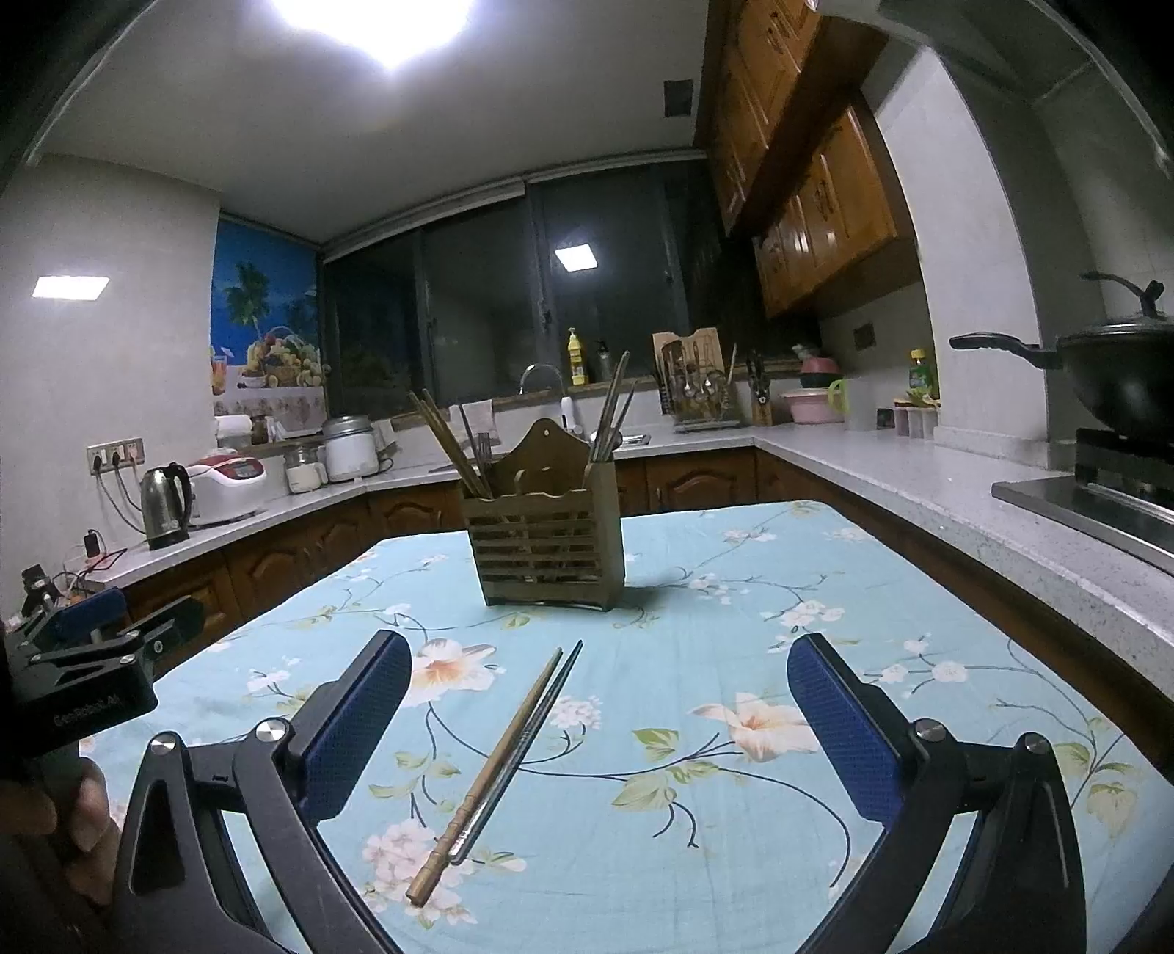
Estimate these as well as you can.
<question>What's the depth of the slatted wooden utensil holder near (x=548, y=541) in this frame?</question>
<answer>43.2 cm</answer>
<question>Quick one: is the slatted wooden utensil holder near (x=548, y=541) under 40 cm wide?</question>
<answer>yes</answer>
<question>Work out how far the light blue floral cloth near (x=679, y=809) is from the camera's viewpoint.</question>
<answer>17.8 cm</answer>
<question>If you measured straight from the light blue floral cloth near (x=679, y=809) to the slatted wooden utensil holder near (x=548, y=541) with a ruler, what would you get?</question>
<answer>28.9 cm</answer>
